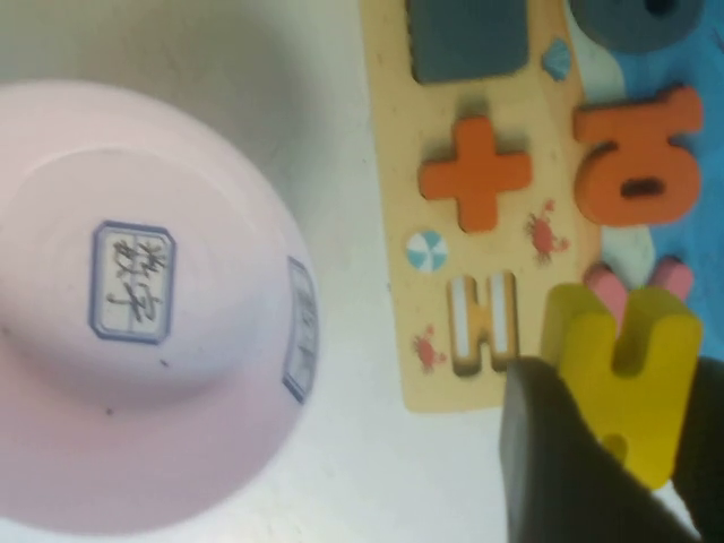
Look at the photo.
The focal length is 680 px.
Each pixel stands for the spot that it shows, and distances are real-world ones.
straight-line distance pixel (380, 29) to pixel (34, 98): 10.2 centimetres
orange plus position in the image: (475, 172)
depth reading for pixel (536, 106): 21.6 centimetres
